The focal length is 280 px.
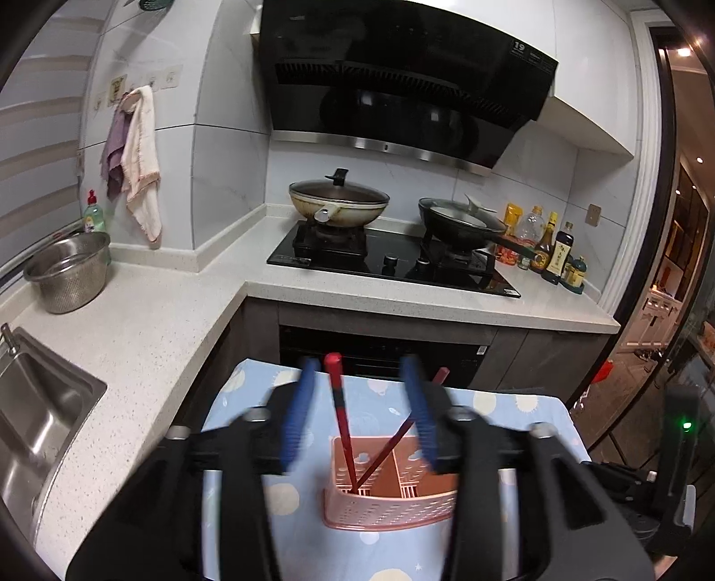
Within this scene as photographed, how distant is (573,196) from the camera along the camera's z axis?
39.82 inches

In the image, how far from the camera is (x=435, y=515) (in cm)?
23.3

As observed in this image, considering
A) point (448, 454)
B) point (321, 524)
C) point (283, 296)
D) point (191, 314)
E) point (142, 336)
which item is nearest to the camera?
point (448, 454)

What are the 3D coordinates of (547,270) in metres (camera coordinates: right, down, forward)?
(0.794, -0.083, 0.957)

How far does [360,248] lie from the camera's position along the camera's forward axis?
0.856m

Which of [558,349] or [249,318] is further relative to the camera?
[558,349]

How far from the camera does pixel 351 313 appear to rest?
0.654 meters

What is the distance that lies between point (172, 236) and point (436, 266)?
765 millimetres

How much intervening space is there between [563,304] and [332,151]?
1052 mm

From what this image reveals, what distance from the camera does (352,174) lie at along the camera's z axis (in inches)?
41.18

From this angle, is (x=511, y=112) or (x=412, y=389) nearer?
(x=412, y=389)

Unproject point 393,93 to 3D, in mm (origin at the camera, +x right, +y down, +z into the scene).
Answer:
(118, -664, 753)

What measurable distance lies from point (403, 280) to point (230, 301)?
43.7cm

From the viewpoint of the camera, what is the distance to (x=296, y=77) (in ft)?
2.238

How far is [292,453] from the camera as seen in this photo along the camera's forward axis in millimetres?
71

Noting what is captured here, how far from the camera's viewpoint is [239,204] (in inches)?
32.19

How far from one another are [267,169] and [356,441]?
1.087 meters

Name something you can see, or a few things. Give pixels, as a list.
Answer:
- red chopstick [341,416]
- sink [31,424]
- steel bowl [67,278]
